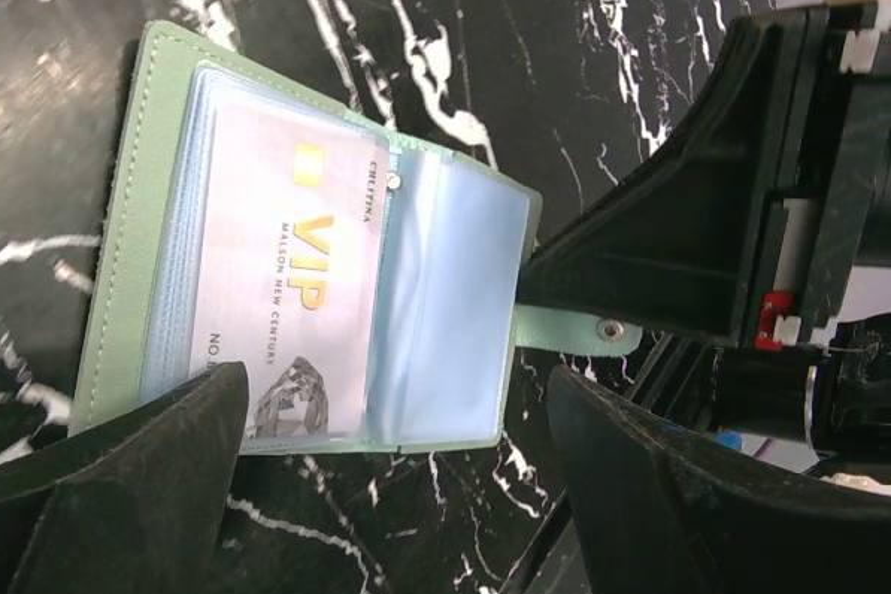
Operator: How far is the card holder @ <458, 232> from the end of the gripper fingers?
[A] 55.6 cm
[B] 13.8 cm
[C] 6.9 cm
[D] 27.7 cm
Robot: C
